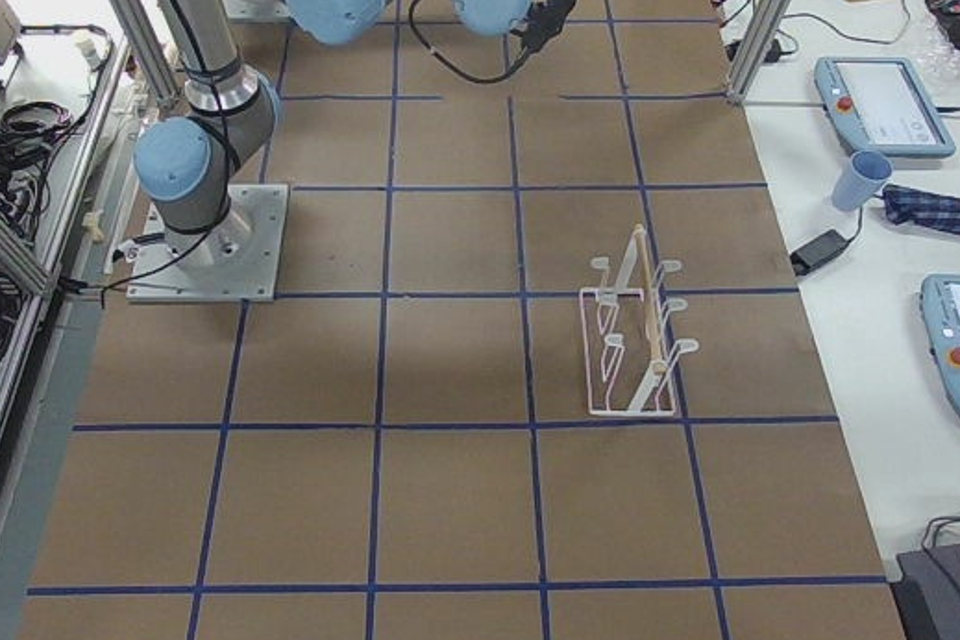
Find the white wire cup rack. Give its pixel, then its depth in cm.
(631, 356), 111.3 cm
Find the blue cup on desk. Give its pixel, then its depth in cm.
(866, 171), 130.2 cm
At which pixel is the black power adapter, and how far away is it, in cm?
(824, 246), 128.9 cm
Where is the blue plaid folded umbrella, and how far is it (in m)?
(901, 204), 1.331 m
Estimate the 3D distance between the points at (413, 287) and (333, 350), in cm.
17.8
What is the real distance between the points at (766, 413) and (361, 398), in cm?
63.4
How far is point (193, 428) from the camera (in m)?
1.06
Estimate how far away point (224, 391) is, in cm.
109.1
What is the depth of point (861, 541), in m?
0.97
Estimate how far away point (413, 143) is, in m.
1.35
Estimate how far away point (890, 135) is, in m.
1.42
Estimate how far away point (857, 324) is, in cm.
123.2
